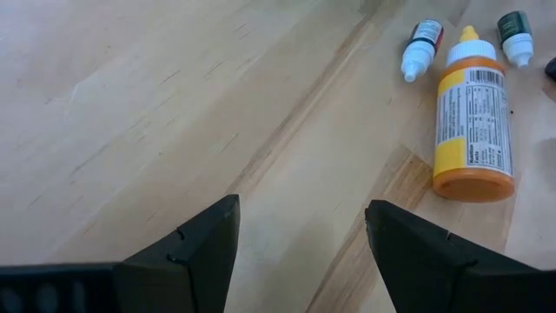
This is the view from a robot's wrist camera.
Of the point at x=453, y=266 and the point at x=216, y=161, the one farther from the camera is the point at x=216, y=161.
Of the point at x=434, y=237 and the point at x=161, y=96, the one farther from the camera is the point at x=161, y=96.
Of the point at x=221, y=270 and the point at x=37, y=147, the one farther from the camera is the point at x=37, y=147.
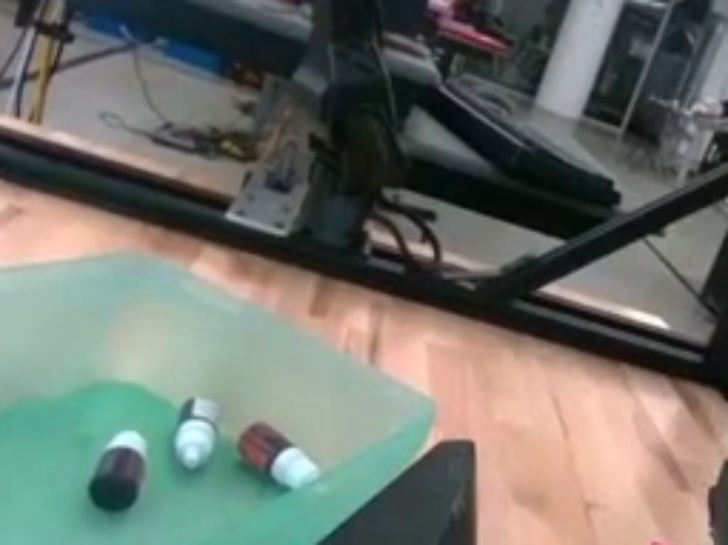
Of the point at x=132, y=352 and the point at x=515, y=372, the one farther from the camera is the point at x=515, y=372.
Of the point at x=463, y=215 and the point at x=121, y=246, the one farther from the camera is the point at x=463, y=215.
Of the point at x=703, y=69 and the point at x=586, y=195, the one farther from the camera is the point at x=703, y=69.
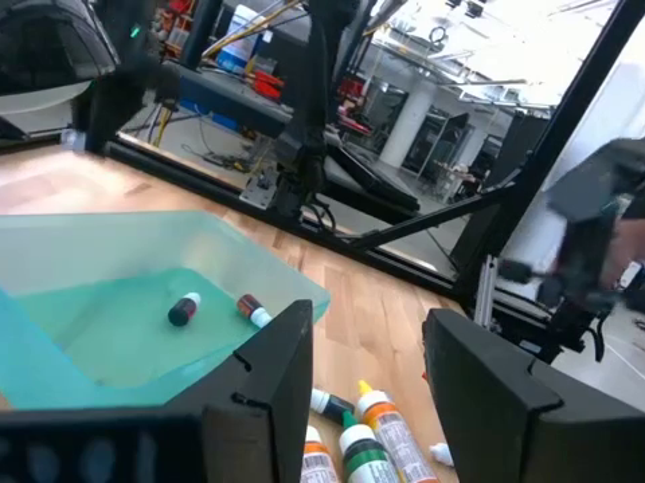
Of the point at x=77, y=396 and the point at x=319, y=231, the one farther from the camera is the point at x=319, y=231.
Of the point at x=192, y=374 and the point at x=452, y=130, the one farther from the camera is the point at x=452, y=130.
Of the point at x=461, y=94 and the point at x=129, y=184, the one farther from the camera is the point at x=461, y=94.
